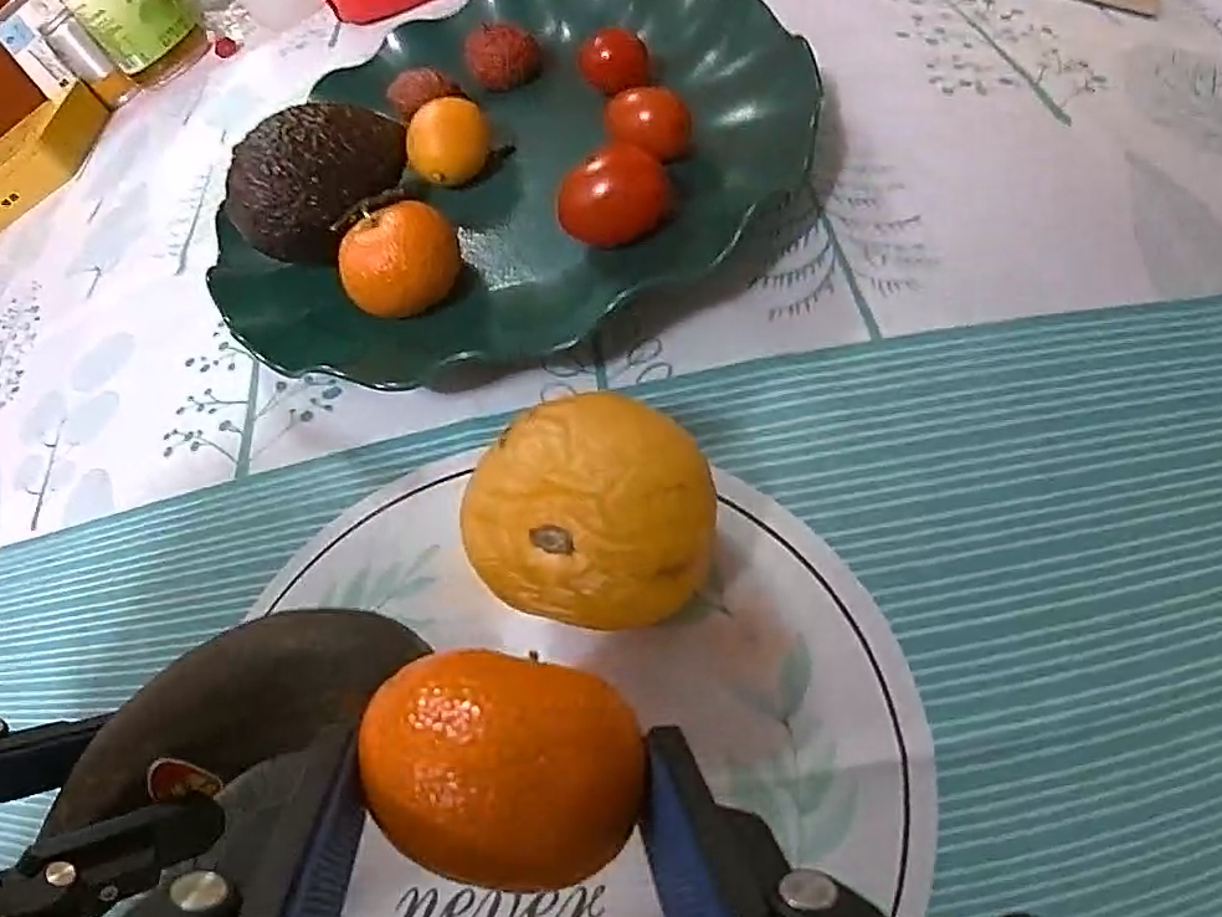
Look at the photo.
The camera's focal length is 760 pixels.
I'd like to know the width of the orange at pixel (499, 771). Report lengths in cm. Roughly is fine.
Answer: 4 centimetres
Please estimate how far the orange at pixel (499, 771) lies from the avocado at pixel (313, 165). Report lengths in cm. Roughly is fine.
Answer: 22 centimetres
Work out whether the orange at pixel (499, 771) or the green plate is the more distant one.
Answer: the green plate
Tell me the distance from the camera to the avocado at pixel (313, 165). Report lengths in cm. Roughly is fine.
Answer: 24 centimetres
